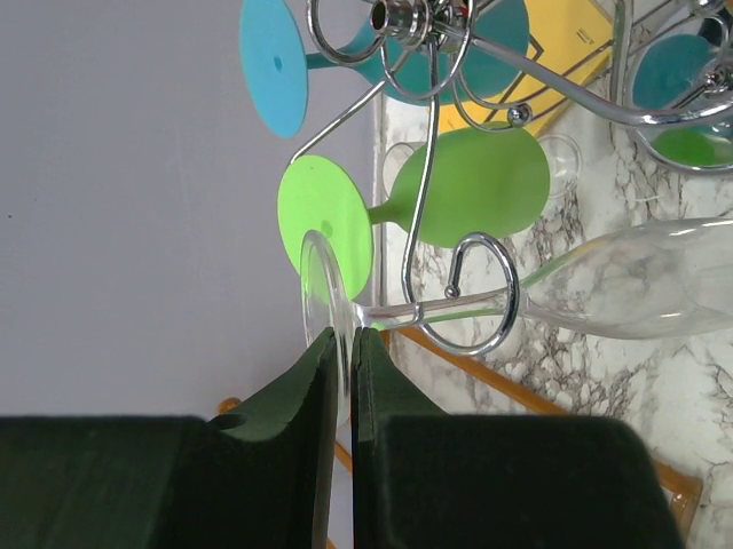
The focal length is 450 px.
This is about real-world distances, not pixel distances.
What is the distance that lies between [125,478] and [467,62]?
0.311 meters

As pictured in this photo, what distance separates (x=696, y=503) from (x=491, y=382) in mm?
234

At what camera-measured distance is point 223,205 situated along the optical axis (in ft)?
2.070

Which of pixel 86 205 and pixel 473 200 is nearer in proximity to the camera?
pixel 473 200

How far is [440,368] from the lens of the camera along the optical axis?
2.283ft

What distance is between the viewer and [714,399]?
0.396 meters

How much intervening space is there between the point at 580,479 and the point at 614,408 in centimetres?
52.2

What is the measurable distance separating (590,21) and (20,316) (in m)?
0.684

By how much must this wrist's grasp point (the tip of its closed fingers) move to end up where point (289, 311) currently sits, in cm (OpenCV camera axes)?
(-12.5, 3.2, 57.9)

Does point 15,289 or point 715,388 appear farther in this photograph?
point 15,289

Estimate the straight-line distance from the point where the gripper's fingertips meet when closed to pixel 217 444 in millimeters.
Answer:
116

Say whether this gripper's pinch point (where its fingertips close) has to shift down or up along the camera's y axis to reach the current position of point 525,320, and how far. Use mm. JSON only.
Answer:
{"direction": "down", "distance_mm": 31}

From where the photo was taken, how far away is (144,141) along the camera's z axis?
1.823 feet

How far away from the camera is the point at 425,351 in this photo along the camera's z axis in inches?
28.37

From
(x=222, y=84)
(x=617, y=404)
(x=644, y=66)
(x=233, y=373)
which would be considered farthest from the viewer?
(x=233, y=373)

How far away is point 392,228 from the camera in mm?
734

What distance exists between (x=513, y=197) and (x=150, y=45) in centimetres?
49.8

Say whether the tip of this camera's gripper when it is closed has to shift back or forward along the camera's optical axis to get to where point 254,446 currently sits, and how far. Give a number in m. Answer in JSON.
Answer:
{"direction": "back", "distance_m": 0.107}

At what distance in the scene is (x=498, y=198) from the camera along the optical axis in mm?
267

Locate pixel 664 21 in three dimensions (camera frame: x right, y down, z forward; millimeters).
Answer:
(248, -218, 374)

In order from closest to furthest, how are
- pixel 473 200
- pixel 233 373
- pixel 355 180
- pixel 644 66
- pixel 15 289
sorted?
pixel 473 200 < pixel 644 66 < pixel 15 289 < pixel 233 373 < pixel 355 180

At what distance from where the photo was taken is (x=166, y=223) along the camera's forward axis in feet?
1.944

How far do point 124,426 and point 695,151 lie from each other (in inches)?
17.74

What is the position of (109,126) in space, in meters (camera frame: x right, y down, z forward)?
(-0.312, -0.184, 0.531)

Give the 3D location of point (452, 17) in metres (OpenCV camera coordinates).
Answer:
(0.031, -0.098, 0.166)

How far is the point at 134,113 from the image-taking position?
0.543 m

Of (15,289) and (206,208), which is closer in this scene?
(15,289)
